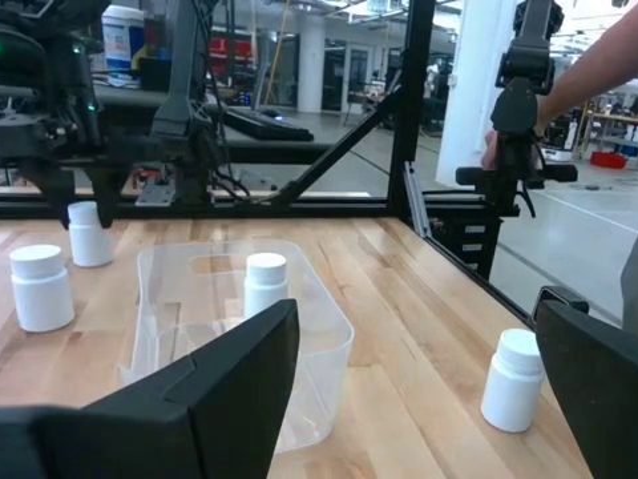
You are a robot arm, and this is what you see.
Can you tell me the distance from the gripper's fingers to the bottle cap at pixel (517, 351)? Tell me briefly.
About 0.192 m.

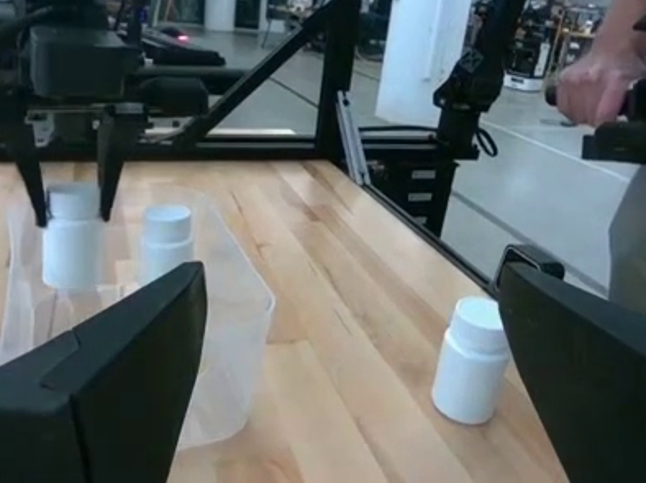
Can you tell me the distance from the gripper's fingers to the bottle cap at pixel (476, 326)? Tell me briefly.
About 0.191 m.

